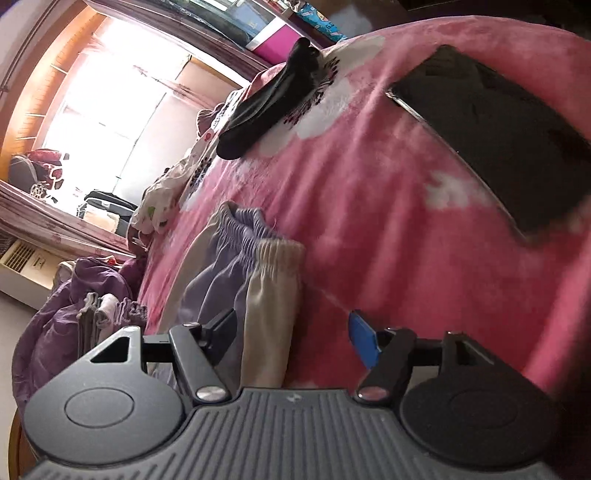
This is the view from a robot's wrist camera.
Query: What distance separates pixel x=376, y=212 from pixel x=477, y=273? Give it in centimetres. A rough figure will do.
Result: 8
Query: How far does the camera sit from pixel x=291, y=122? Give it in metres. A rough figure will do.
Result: 0.33
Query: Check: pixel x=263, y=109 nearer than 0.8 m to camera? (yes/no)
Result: yes
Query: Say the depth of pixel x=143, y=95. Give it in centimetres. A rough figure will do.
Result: 258
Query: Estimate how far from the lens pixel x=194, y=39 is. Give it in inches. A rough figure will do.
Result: 60
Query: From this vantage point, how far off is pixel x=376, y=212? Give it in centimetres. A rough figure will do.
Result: 17
